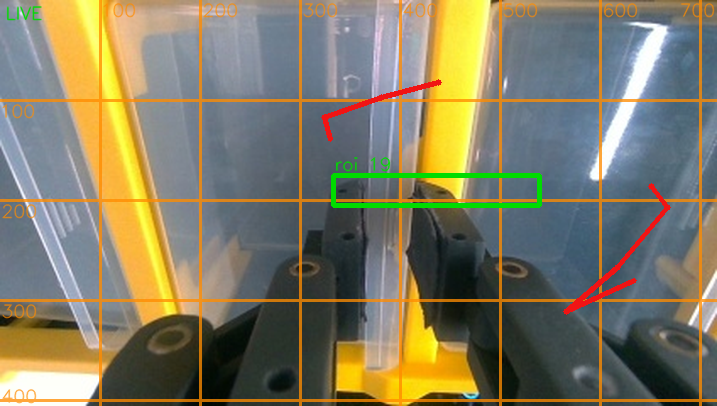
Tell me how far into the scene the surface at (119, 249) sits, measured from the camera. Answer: 116 millimeters
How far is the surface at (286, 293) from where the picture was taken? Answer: 65 millimeters
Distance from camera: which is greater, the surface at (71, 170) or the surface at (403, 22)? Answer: the surface at (71, 170)
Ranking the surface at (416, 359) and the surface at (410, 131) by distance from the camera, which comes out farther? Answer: the surface at (416, 359)
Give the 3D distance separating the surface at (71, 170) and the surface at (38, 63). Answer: 28 millimeters
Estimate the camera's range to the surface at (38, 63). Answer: 89 millimeters
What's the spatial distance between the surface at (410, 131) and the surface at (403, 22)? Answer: 23 millimeters
